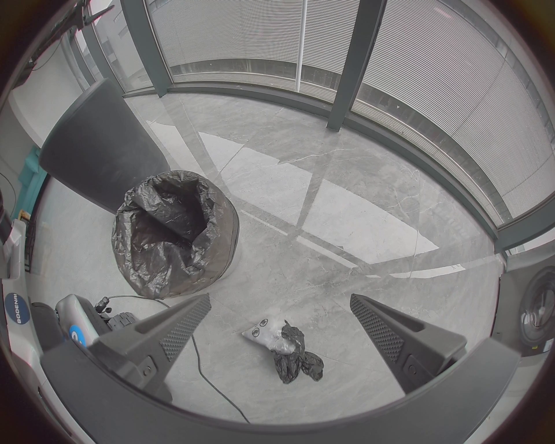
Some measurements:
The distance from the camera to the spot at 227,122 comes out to 66 centimetres.
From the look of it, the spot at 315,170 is 55 centimetres from the camera.
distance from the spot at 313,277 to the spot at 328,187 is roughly 31 centimetres
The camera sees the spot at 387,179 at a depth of 54 centimetres.
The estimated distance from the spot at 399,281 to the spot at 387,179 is 41 centimetres.
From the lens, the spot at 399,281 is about 40 centimetres away.
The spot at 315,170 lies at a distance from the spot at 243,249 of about 39 centimetres.
